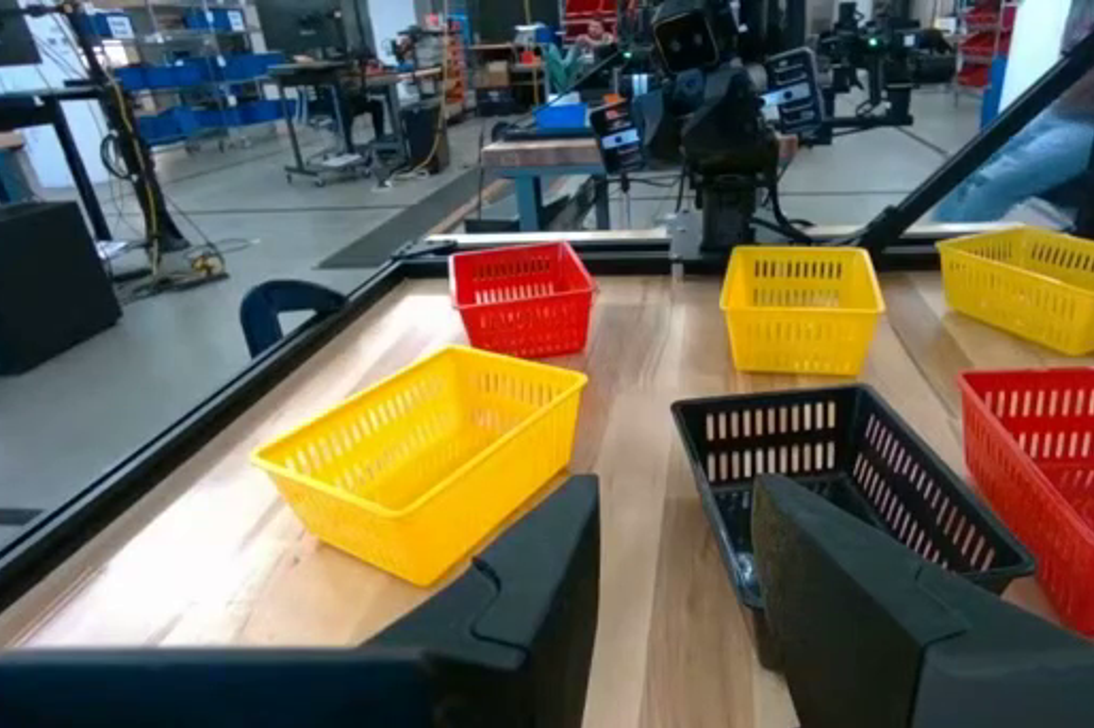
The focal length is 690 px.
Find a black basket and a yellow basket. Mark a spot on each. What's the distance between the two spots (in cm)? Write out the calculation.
Black basket: at (826, 437), depth: about 39.5 cm
Yellow basket: at (401, 475), depth: about 42.3 cm
Offset in the image plane: about 25.4 cm
Depth offset = 42.3 - 39.5 = 2.8 cm
Straight-line distance = sqrt(offset in the image plane^2 + depth offset^2) = sqrt(25.4^2 + 2.8^2) = 25.6 cm
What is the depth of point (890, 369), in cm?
52.6
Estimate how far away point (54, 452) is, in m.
2.196
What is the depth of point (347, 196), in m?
4.655
